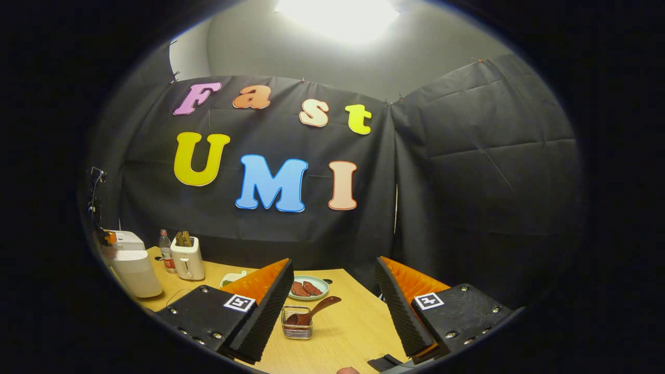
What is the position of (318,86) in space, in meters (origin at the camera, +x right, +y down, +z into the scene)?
(-0.118, -0.908, 1.048)

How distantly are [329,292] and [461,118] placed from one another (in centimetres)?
111.1

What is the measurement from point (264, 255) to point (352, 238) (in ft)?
1.690

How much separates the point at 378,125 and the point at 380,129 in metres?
0.039

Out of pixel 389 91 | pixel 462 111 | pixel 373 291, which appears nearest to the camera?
pixel 462 111

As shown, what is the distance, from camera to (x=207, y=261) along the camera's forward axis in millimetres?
615

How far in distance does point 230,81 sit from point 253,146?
0.693 m

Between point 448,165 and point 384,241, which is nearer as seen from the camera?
point 448,165

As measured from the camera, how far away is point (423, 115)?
0.844 metres

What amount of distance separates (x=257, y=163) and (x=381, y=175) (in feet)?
2.434

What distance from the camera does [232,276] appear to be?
54.6 centimetres

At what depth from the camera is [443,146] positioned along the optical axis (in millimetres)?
705

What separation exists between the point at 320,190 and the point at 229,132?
25.94 inches

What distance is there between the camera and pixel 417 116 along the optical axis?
2.939ft

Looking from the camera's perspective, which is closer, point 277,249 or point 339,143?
point 277,249

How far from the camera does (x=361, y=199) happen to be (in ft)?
3.259

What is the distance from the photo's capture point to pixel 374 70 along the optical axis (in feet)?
4.221

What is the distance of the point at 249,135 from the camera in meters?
0.802

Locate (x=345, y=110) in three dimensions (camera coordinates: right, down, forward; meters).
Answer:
(0.086, -0.655, 1.086)

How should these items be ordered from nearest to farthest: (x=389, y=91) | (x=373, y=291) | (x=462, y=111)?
(x=462, y=111), (x=373, y=291), (x=389, y=91)

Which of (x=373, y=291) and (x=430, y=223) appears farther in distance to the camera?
(x=373, y=291)

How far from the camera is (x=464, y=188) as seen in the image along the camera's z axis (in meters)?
0.585

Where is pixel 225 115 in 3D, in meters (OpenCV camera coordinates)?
(-0.647, -0.508, 0.738)
